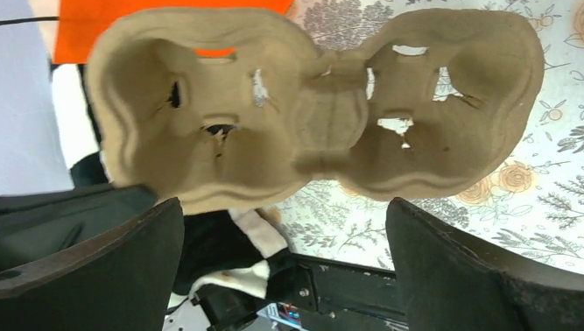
Q1. So how far away from us is the spot at (244, 83) in this picture?
[A] 0.594 m
[B] 0.119 m
[C] 0.203 m
[D] 0.348 m
A1. [C] 0.203 m

Q2. Estimate how far from the lens the spot at (389, 102) is.
[A] 0.102 m
[B] 0.047 m
[C] 0.223 m
[D] 0.485 m
A2. [C] 0.223 m

Q3. Please report the distance between the lens and the spot at (272, 158).
[A] 0.209 m
[B] 0.410 m
A3. [A] 0.209 m

Q4. I want to know how far the spot at (110, 288) is from the spot at (272, 158).
[A] 0.087 m
[B] 0.129 m
A4. [B] 0.129 m

